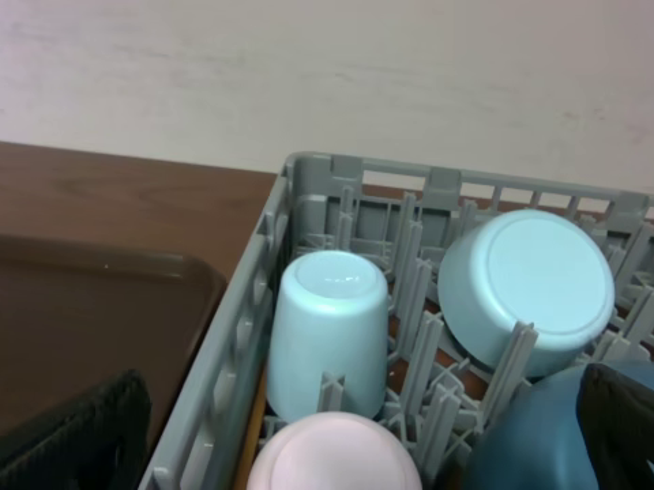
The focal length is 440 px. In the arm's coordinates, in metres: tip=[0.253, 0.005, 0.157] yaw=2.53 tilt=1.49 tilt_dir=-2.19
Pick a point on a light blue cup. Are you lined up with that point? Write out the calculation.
Light blue cup: at (331, 311)
Where the gripper would land, going straight down: below the image
Offset right in the image ≈ -0.006 m
Offset up in the image ≈ 0.107 m
Image right, in the arm's axes = (cos(yaw), sin(yaw)) = (cos(2.53), sin(2.53)) = (-0.819, 0.574)
Image up, in the arm's axes = (-sin(yaw), cos(yaw)) = (-0.574, -0.819)
Move = offset right × image right + offset up × image up = -0.006 × (-0.819, 0.574) + 0.107 × (-0.574, -0.819) = (-0.057, -0.091) m
New position = tip + move = (0.253, 0.005) + (-0.057, -0.091) = (0.196, -0.086) m
Distance to move = √((-0.057)² + (-0.091)²) = 0.107 m
Lined up (within 0.02 m)? 0.107 ≥ 0.02, so no
